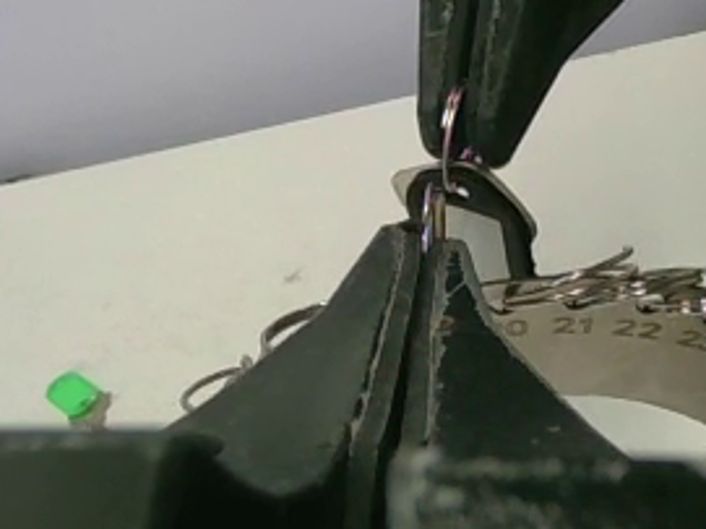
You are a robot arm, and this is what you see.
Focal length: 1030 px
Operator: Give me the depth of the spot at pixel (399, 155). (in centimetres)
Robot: 70.9cm
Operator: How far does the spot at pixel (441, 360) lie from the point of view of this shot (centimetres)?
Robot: 9.8cm
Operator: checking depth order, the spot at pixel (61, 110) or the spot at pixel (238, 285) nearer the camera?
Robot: the spot at pixel (238, 285)
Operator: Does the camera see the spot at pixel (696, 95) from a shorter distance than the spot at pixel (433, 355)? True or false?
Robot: false
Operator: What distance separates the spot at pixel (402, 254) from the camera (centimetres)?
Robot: 13.4cm
